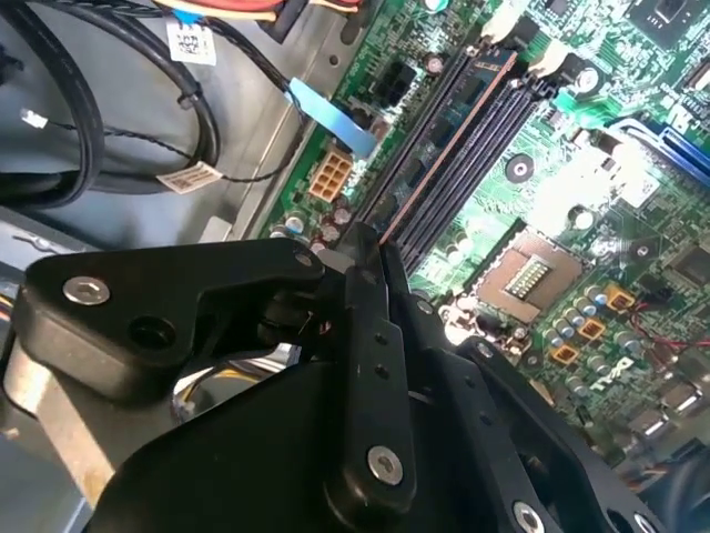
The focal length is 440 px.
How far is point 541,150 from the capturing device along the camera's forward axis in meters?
0.177

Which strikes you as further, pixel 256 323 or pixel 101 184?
pixel 101 184

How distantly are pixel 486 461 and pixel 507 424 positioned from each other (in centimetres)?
3.4

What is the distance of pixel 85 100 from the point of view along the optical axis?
0.153m

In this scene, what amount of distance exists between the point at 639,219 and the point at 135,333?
0.676 feet

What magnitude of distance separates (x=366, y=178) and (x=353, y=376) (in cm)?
11.2

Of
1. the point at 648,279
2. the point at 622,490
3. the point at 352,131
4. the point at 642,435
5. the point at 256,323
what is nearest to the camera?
the point at 622,490

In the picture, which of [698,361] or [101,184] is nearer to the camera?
[101,184]

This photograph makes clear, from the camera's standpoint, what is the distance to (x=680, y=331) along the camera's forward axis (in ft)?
0.736

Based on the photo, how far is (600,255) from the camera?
20.2 centimetres

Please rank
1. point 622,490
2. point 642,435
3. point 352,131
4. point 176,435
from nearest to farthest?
point 176,435 < point 622,490 < point 352,131 < point 642,435

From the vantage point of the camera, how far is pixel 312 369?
0.086m

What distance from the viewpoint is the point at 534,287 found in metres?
0.208

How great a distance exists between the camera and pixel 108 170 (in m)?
0.181

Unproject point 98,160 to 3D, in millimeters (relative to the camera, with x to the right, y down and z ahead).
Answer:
(-97, -40, 165)

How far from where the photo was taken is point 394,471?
0.062 metres

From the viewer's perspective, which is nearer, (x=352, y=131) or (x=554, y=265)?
(x=352, y=131)

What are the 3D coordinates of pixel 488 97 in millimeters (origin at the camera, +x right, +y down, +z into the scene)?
(50, -62, 161)

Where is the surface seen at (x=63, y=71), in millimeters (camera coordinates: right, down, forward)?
(-99, -66, 148)

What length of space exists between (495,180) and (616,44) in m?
0.063

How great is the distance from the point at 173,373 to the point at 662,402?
0.276 m

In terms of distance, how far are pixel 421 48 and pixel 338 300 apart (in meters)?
0.102

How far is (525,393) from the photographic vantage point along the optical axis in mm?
104
